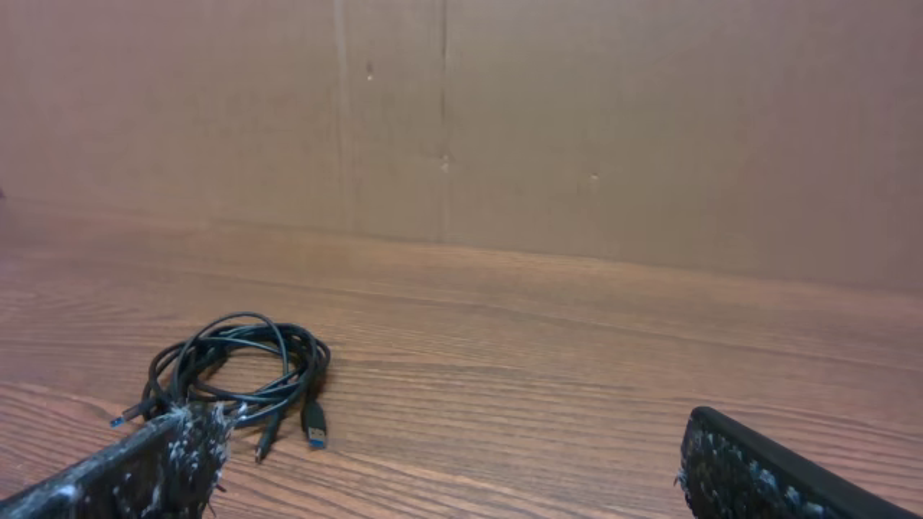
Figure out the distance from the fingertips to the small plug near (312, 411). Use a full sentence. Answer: The straight-line distance between the gripper tips and the small plug near (312, 411) is 28.8 centimetres.
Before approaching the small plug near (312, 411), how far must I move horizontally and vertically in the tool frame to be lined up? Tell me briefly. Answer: Move 11.0 centimetres left and 17.9 centimetres down.
